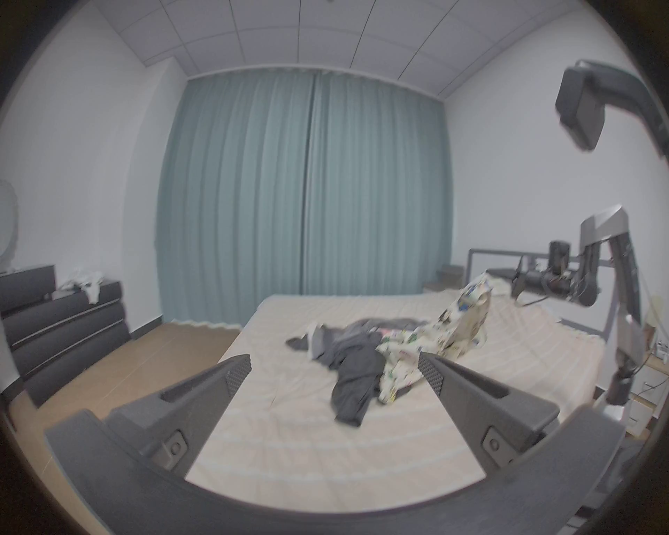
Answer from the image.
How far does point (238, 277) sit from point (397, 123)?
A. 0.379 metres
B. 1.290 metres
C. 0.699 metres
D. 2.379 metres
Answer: D
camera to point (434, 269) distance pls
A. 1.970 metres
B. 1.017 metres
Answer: A
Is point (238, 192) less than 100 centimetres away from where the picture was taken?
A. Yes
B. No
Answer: B
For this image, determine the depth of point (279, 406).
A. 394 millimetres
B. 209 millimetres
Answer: A
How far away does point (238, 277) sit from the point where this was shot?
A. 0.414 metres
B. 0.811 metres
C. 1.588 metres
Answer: C
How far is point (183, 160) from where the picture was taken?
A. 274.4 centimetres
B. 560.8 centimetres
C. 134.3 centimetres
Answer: C
